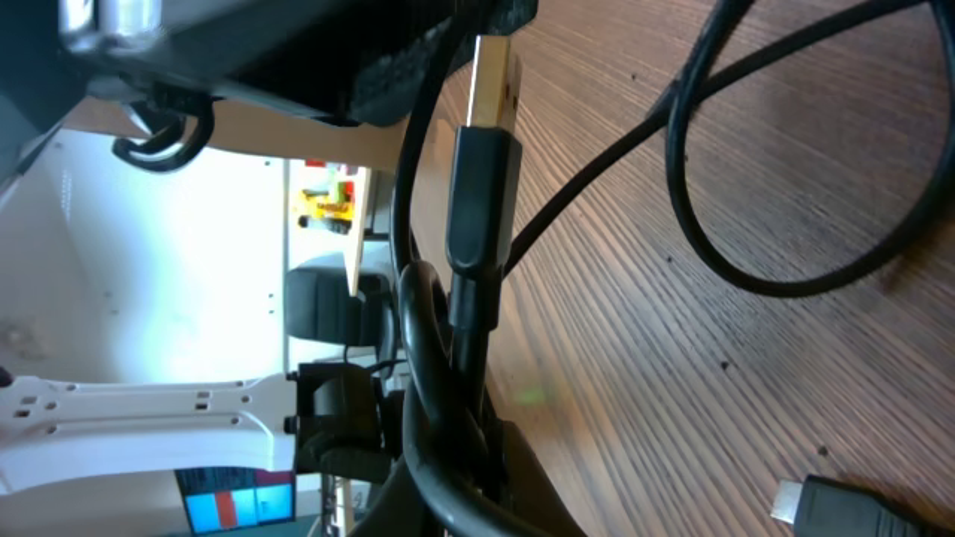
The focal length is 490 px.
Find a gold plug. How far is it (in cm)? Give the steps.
Pixel: (496, 75)
Endpoints: (490, 127), (502, 35)
Apparent size = √((502 - 490)² + (127 - 35)²) = 93 px
Actual size ≈ 1.7 cm
Depth = focal length × actual size / apparent size = 490 × 1.7 / 93 = 9.0 cm
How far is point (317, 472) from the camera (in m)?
0.357
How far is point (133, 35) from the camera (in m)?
0.122
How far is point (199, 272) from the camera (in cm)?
255.2
